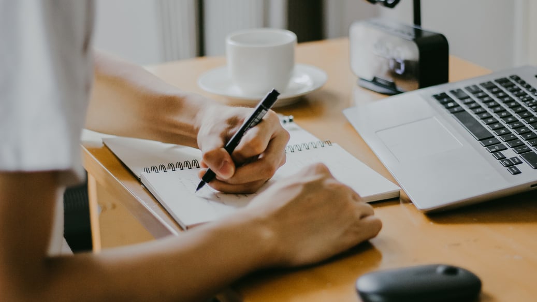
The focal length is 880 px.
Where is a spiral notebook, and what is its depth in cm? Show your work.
Location: (216, 204)
Endpoints: (132, 172), (399, 187)
Size in pixels = √((399 − 132)² + (187 − 172)²) = 267 px
Physical size ≈ 24.0 cm
Distance from the camera = focal length × physical size / size in pixels = 880 × 24.0 / 267 = 79.1 cm
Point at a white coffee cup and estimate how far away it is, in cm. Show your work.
Location: (260, 59)
Endpoints: (228, 70), (294, 48)
Size in pixels = √((294 − 228)² + (70 − 48)²) = 70 px
Physical size ≈ 7.7 cm
Distance from the camera = focal length × physical size / size in pixels = 880 × 7.7 / 70 = 96.8 cm
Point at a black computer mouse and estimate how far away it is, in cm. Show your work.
Location: (419, 285)
Endpoints: (356, 286), (480, 284)
Size in pixels = √((480 − 356)² + (286 − 284)²) = 124 px
Physical size ≈ 8.6 cm
Distance from the camera = focal length × physical size / size in pixels = 880 × 8.6 / 124 = 61.0 cm
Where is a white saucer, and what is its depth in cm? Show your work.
Location: (287, 97)
Endpoints: (200, 86), (325, 82)
Size in pixels = √((325 − 200)² + (86 − 82)²) = 125 px
Physical size ≈ 14.7 cm
Distance from the camera = focal length × physical size / size in pixels = 880 × 14.7 / 125 = 103.5 cm
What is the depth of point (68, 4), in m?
0.577
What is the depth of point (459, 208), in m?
0.723
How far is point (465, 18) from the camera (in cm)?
131.0
